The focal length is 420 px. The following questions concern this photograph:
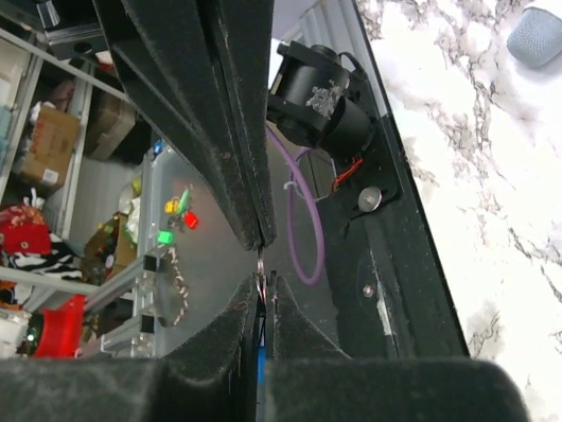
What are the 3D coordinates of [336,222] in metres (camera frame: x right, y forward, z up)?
(0.065, 0.489, -0.013)

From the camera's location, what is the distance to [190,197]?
769 mm

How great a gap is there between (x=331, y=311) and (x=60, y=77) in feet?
9.162

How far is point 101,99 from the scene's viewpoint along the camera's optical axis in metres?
2.594

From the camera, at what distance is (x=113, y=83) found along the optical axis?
8.374 ft

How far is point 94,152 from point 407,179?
2.682m

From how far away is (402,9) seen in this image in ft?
1.740

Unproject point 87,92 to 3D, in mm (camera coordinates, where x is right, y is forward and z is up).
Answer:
(-1174, 2547, 715)

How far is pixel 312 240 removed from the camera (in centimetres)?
51.3

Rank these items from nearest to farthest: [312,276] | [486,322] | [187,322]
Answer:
[486,322] → [312,276] → [187,322]

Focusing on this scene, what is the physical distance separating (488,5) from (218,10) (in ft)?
1.439

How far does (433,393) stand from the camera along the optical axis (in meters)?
0.031

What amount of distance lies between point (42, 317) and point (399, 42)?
86.4 centimetres

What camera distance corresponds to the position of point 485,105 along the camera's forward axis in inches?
15.89

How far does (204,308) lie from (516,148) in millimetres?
466

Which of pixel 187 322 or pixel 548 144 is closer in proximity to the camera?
pixel 548 144

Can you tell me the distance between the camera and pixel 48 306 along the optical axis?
200.3 centimetres

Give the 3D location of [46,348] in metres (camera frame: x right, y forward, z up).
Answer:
(-0.491, 0.854, -0.287)

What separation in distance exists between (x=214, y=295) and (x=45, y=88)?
2.579 meters

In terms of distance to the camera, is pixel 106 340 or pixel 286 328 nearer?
pixel 286 328

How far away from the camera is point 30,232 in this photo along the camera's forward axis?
5.896ft

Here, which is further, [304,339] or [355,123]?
[355,123]

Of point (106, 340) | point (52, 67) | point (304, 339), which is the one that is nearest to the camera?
point (304, 339)
